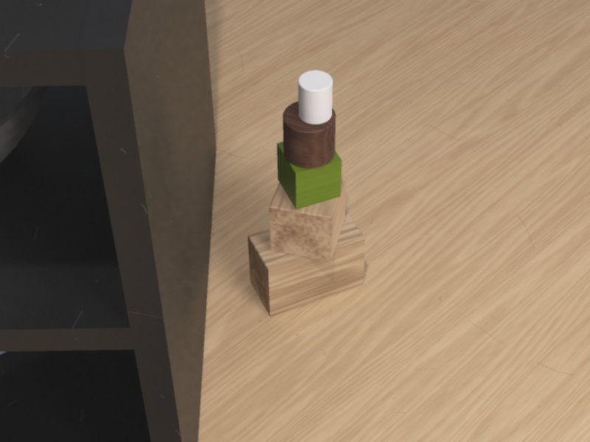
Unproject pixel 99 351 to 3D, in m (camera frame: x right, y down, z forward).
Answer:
(-0.114, 0.076, 0.628)

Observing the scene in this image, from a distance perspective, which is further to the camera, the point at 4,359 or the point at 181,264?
the point at 4,359

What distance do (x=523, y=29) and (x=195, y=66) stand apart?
364 millimetres

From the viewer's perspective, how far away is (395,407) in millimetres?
615

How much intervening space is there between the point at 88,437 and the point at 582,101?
0.45 metres

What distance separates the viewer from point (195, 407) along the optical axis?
1.934 ft

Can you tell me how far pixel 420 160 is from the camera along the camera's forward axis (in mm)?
767

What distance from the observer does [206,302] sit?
0.67 m

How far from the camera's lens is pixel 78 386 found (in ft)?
2.00

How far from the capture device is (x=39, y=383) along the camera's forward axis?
24.09 inches

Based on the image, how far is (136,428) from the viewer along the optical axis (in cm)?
59.0

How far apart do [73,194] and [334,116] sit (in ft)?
0.51

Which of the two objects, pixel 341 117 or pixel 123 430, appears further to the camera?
pixel 341 117

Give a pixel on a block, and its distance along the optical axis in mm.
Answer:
[304,274], 651 mm

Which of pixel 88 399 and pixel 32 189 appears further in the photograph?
pixel 88 399

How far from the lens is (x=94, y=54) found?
356 mm

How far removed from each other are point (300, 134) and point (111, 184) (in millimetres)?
202

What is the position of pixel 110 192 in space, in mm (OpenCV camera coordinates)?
(-69, -11, 399)
